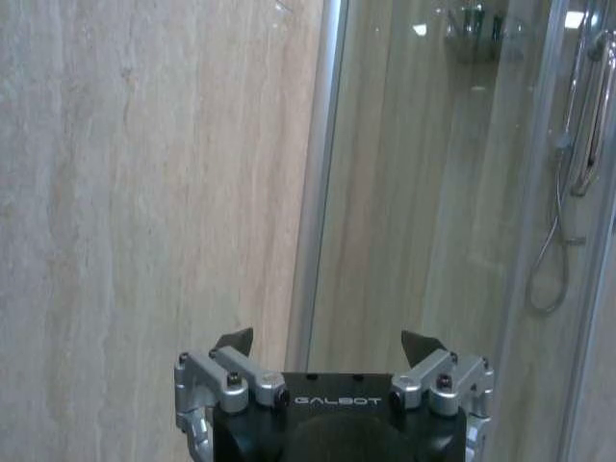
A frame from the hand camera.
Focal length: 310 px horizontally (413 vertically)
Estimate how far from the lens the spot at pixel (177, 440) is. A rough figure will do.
It's roughly 50 centimetres from the lens.

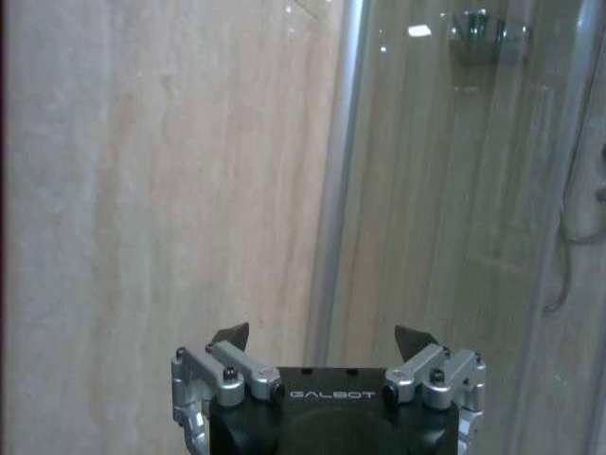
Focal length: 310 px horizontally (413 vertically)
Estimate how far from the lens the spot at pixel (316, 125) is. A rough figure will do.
It's roughly 61 centimetres from the lens.

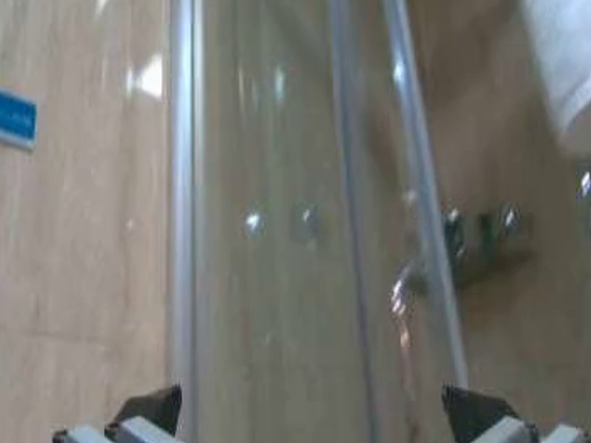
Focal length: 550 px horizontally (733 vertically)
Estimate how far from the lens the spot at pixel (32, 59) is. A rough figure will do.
It's roughly 85 centimetres from the lens.

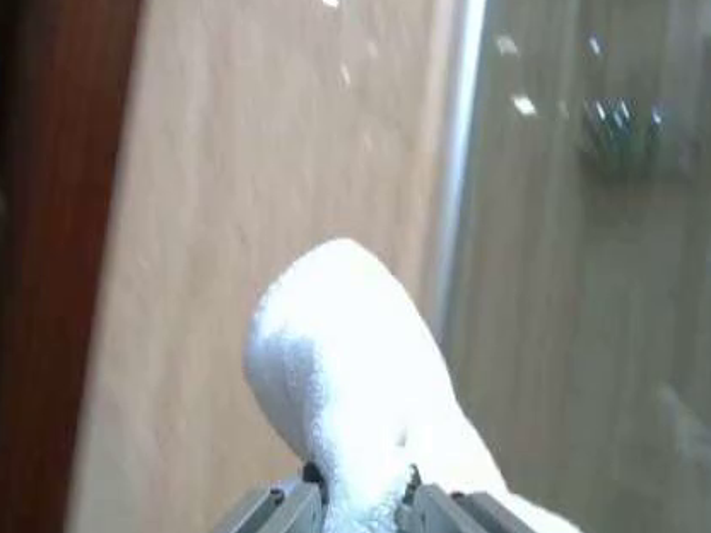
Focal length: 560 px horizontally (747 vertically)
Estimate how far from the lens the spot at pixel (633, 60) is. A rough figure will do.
It's roughly 74 centimetres from the lens.

